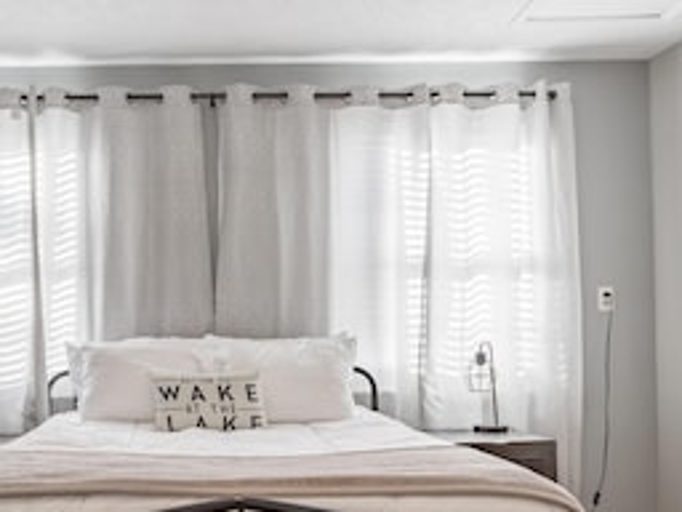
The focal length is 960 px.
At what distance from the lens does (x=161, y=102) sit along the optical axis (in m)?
4.56

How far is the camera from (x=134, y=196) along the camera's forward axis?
175 inches

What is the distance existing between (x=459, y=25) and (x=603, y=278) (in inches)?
56.9

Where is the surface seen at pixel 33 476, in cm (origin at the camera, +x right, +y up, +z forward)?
(-71, -50, 210)

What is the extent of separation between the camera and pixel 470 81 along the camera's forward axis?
191 inches

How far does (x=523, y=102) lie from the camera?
189 inches

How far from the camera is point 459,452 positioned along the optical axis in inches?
102

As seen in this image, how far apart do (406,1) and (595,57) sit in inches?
52.2

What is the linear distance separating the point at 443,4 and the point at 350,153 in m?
0.88

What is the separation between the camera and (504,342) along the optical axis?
466 centimetres

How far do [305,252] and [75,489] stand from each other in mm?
2576

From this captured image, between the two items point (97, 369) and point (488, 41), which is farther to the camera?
point (488, 41)

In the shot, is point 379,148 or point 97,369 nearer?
point 97,369

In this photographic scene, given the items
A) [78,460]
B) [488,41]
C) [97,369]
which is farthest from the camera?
[488,41]

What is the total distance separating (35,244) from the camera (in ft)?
14.4

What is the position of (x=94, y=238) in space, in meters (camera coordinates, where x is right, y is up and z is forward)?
(-1.16, 0.08, 4.44)

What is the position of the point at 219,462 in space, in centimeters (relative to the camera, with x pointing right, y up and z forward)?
(-30, -51, 233)

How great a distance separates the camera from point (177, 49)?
446 centimetres

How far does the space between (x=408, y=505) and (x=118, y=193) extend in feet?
9.01

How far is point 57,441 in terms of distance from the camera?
2.94 meters

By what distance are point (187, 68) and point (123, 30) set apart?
0.57m

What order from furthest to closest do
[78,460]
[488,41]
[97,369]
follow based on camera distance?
[488,41], [97,369], [78,460]
